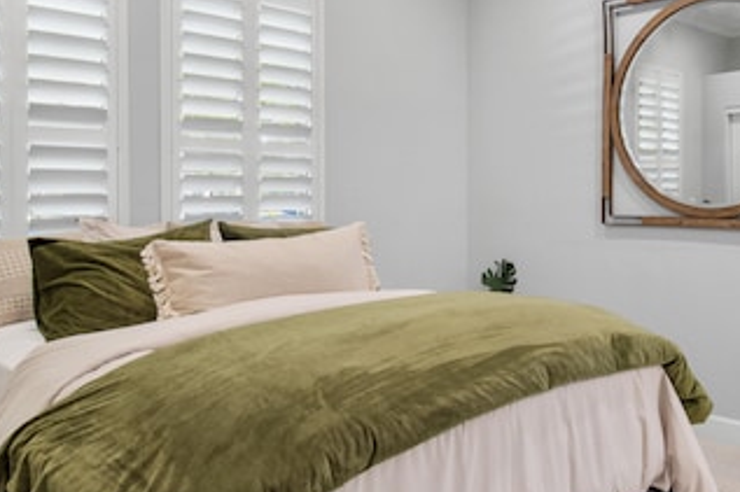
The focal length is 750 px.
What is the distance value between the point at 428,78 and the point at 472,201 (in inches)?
31.0

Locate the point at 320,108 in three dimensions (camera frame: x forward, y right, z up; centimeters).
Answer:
(383, -23, 69)

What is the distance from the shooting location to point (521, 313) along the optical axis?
2081mm

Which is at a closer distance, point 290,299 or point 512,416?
point 512,416

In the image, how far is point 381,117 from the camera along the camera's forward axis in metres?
4.12

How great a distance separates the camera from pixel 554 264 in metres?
4.10

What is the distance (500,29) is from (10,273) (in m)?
2.88

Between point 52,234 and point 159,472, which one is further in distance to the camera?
point 52,234

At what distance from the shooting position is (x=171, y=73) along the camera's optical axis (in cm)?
334

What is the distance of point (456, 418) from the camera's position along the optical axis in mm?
1595

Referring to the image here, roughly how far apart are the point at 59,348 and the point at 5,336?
0.63 m

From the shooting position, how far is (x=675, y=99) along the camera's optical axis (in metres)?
3.51

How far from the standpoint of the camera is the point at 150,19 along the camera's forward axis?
3.28m

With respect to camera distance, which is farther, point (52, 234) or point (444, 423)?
point (52, 234)

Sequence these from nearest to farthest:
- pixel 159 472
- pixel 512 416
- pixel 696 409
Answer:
pixel 159 472, pixel 512 416, pixel 696 409

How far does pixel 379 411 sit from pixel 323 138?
2.51 m

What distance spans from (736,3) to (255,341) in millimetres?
2738

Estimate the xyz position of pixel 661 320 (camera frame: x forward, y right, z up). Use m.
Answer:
(3.62, 1.46, -0.37)

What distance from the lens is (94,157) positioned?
3167 millimetres

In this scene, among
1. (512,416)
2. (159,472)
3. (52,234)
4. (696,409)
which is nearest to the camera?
(159,472)

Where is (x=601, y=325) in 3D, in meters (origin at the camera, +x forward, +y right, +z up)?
(2.06, 0.65, -0.22)

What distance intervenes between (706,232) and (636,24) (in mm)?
1099

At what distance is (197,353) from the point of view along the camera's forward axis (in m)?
1.75
